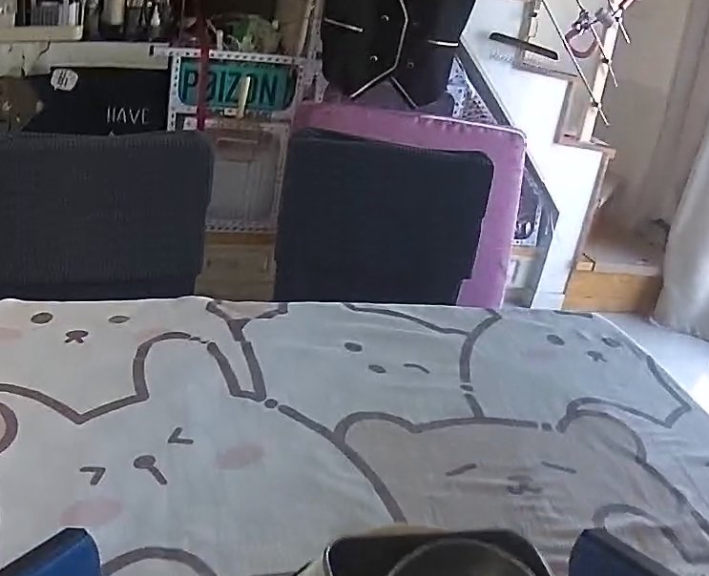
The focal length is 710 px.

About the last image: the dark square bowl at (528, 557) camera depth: 15.7 inches
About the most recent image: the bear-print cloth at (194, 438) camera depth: 23.4 inches
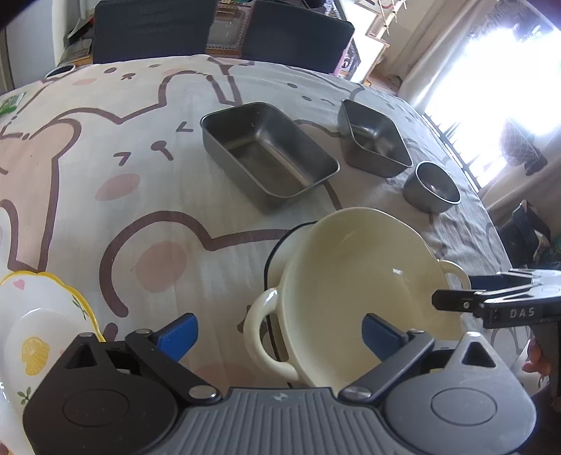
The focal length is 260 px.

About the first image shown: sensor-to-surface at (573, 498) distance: 23.6 inches
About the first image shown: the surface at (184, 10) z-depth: 85.3 inches
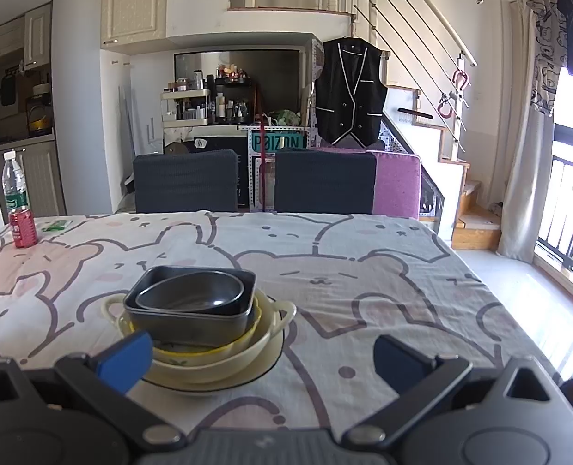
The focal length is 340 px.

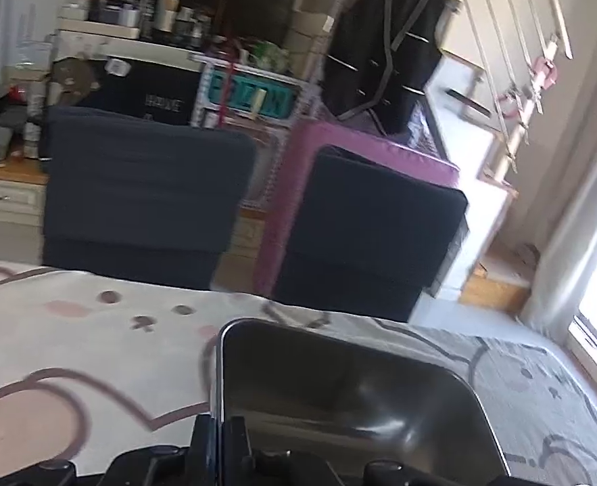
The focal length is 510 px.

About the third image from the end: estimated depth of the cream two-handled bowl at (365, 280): 7.7 inches
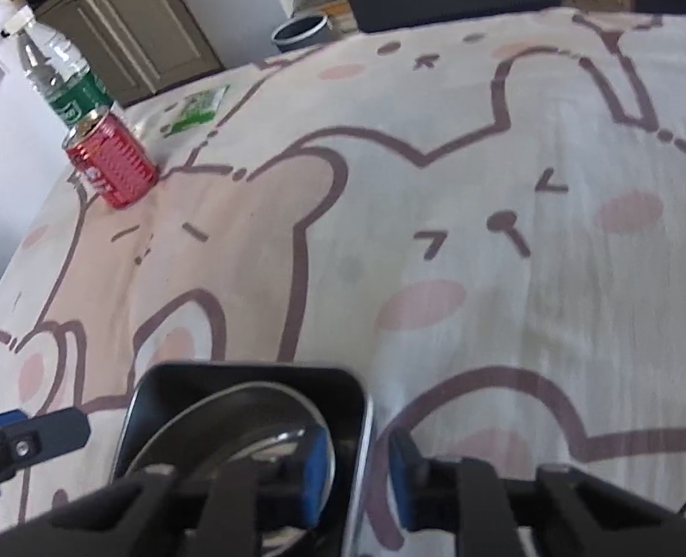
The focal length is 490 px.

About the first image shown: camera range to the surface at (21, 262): 42.0 inches
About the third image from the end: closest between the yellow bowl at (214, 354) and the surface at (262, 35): the yellow bowl at (214, 354)
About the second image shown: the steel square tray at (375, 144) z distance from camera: 15.6 inches
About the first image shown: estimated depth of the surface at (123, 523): 19.2 inches
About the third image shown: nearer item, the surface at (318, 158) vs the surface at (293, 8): the surface at (318, 158)
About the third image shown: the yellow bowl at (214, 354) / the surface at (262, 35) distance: 86.6 inches
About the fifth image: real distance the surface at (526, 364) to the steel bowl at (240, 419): 5.5 inches
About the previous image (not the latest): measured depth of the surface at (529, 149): 113.1 inches
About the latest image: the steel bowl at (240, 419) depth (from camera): 7.9 inches
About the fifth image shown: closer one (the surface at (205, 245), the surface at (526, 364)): the surface at (526, 364)
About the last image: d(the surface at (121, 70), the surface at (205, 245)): 97.1 inches
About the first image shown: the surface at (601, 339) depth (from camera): 35.5 inches
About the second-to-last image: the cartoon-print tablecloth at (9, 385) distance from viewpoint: 15.0 inches
